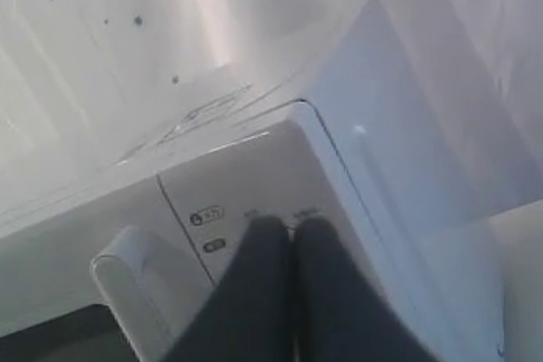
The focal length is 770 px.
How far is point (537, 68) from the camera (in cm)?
77.7
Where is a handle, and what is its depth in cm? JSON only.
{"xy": [135, 301], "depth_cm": 38.1}
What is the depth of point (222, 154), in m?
0.381
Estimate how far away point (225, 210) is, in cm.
38.5
